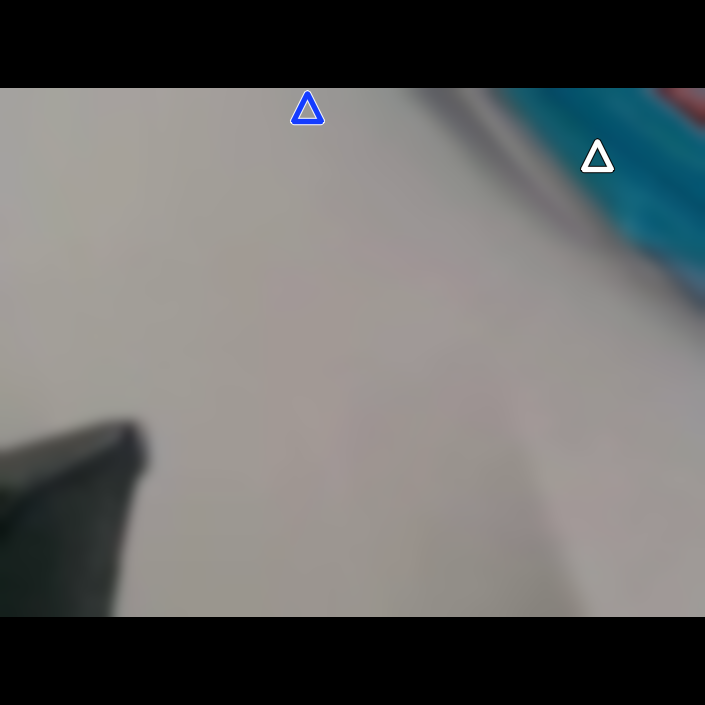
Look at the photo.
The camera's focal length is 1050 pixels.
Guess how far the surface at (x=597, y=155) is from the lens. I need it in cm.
19.8cm
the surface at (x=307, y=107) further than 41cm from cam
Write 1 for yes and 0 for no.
0
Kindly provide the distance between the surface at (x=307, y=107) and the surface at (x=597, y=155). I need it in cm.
5.8cm
